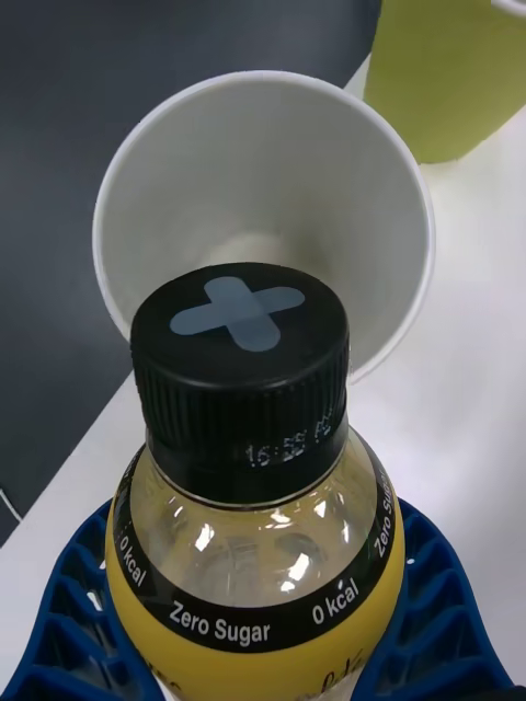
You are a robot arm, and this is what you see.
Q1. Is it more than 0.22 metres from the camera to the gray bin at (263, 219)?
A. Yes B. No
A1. A.

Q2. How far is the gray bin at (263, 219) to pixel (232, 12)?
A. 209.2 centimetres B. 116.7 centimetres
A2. B.

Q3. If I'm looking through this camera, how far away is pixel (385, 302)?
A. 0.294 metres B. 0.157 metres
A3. A.

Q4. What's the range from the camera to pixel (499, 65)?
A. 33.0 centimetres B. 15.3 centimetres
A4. A.

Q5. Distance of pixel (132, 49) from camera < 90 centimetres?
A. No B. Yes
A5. A.

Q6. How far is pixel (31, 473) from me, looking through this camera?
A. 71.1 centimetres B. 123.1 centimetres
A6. B.

